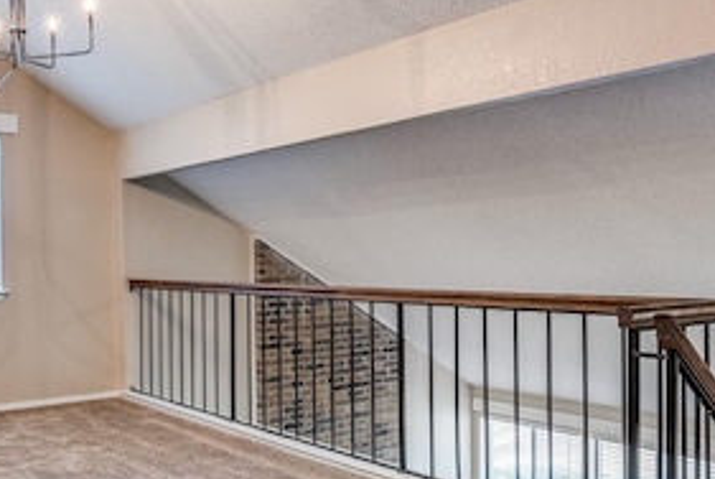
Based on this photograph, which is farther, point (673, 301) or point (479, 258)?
point (479, 258)

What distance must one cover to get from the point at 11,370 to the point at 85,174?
4.86 feet

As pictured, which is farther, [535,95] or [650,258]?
[650,258]

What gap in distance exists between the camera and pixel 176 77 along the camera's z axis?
4.66 metres

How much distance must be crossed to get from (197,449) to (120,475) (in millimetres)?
565

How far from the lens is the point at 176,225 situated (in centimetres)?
607

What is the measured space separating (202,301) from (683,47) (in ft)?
13.8

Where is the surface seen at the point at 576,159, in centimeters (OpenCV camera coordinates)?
(93, -35, 376)

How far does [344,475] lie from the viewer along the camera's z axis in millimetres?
3934

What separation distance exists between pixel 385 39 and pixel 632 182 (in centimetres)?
123

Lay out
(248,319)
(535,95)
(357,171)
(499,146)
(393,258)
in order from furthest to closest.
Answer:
(248,319) → (393,258) → (357,171) → (499,146) → (535,95)

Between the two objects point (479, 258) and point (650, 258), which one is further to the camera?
point (479, 258)

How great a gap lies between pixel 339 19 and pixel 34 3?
192 centimetres

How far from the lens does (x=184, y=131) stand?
5033mm

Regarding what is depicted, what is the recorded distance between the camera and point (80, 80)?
5143mm

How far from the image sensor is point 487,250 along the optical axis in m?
4.76

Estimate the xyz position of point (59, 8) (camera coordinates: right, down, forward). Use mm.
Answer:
(-1669, -1291, 4358)

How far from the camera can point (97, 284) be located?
18.8ft

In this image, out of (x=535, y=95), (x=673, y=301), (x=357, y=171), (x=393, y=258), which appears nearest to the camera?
(x=673, y=301)

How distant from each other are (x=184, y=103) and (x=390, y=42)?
68.5 inches

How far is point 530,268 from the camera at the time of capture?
470 centimetres

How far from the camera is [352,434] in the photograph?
21.7 ft

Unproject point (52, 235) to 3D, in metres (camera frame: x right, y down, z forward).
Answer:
(-2.16, -0.03, 5.48)
